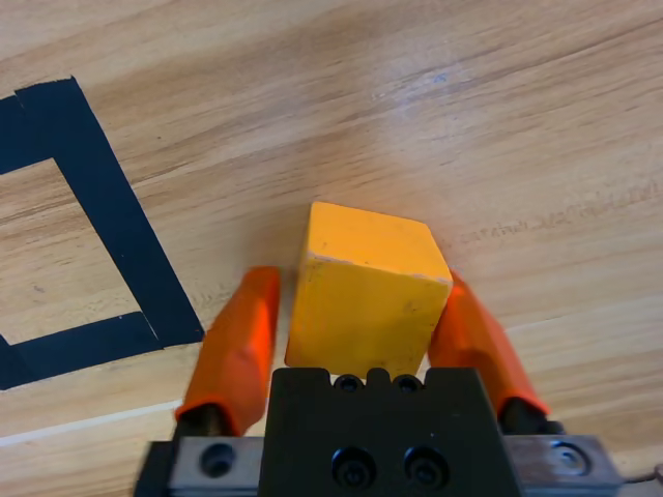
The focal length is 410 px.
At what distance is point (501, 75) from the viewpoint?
0.12 metres

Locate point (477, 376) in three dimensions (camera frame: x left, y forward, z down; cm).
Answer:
(-2.9, 8.2, 2.4)

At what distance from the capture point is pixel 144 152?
5.15 inches

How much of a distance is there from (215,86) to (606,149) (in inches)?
4.95

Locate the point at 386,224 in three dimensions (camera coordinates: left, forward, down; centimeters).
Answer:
(-1.8, 13.2, -1.1)

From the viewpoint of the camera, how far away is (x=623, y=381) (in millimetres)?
177

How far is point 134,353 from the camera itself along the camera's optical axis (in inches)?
6.67

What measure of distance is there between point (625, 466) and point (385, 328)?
181 mm

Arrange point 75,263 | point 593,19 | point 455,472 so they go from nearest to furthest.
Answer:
1. point 455,472
2. point 593,19
3. point 75,263

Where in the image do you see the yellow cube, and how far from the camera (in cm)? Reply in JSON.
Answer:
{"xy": [364, 295], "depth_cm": 11.1}

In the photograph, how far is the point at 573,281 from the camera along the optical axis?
15.3 cm

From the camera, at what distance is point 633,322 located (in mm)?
163

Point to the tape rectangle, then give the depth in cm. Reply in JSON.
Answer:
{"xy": [115, 217], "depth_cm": 14.1}

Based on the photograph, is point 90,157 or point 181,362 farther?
point 181,362

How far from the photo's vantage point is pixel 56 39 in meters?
0.12

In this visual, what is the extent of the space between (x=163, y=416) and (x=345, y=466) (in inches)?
5.84

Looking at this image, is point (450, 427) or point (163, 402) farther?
point (163, 402)

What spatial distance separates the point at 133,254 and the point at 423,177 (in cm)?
10.7

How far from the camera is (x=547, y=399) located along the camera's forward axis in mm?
182
